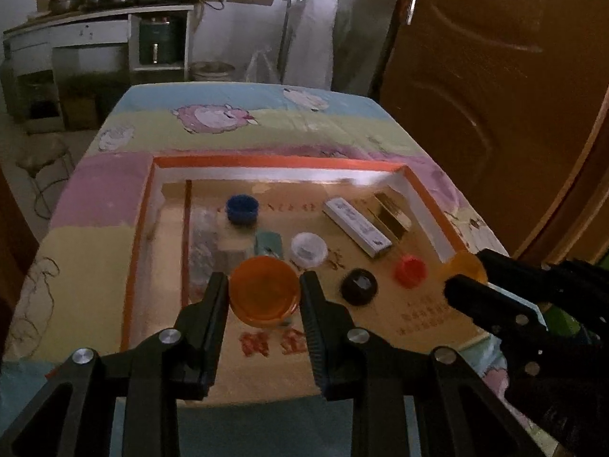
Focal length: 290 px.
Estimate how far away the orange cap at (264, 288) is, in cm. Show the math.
Real span ≈ 3.0 cm
Edge pixels: (263, 255), (266, 327)
Apparent span = √((266 - 263)² + (327 - 255)²) = 72 px
Depth = focal length · real span / apparent span = 290 · 3.0 / 72 = 12.1 cm
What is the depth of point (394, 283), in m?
0.236
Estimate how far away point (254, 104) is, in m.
0.486
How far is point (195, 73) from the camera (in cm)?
165.7
